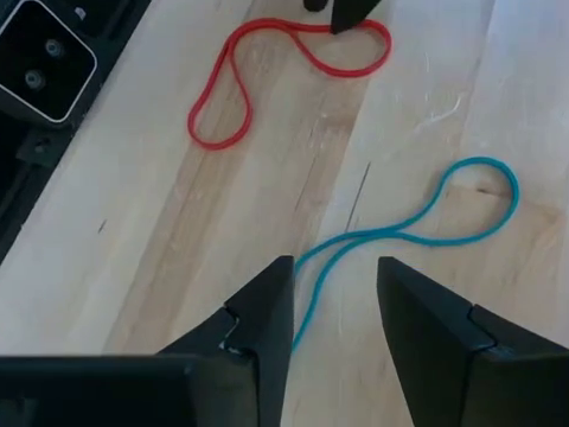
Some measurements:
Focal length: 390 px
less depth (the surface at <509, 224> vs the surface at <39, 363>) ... surface at <39, 363>
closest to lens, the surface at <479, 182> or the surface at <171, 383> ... surface at <171, 383>
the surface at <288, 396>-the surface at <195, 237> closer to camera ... surface at <288, 396>
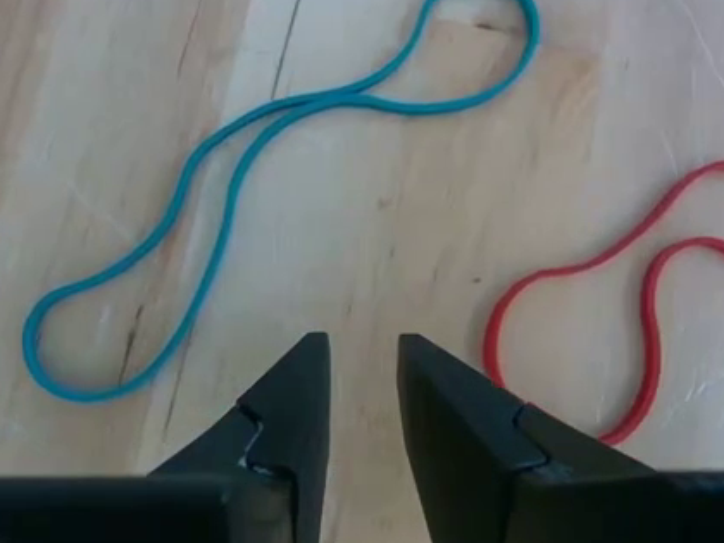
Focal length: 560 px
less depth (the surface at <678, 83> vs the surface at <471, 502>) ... surface at <471, 502>
